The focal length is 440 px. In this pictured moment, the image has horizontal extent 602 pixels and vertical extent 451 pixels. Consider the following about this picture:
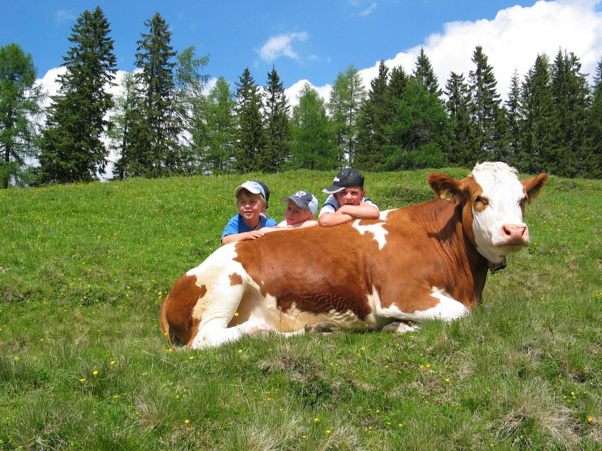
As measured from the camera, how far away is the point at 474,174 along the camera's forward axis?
214 inches

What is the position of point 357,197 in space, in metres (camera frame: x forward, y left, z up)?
(6.72, -0.86, 0.42)

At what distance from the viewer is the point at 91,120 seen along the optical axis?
46656 mm

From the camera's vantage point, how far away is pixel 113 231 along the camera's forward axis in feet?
47.2

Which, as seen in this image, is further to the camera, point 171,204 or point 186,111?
point 186,111

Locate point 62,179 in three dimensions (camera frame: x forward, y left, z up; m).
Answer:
(44.59, 24.32, 4.69)

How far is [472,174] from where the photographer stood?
5.50 m

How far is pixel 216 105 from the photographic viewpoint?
203 ft

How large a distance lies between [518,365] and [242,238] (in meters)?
3.73

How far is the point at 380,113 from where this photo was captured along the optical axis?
67188mm

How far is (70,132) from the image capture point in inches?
1747

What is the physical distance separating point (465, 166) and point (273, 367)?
61026 millimetres

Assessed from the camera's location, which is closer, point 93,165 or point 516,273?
point 516,273

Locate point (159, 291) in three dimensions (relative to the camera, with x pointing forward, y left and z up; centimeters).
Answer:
(1016, 330, -153)

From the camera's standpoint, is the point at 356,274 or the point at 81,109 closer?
the point at 356,274

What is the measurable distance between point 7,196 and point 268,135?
48663 millimetres

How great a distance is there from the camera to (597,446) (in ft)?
8.98

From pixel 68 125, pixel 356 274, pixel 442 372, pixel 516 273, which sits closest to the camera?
pixel 442 372

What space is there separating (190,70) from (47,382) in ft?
161

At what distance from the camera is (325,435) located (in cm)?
279

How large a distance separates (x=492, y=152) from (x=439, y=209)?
6604 centimetres

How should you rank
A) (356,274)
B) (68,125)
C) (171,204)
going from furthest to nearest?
(68,125) → (171,204) → (356,274)

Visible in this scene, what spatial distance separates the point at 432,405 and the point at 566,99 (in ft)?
258
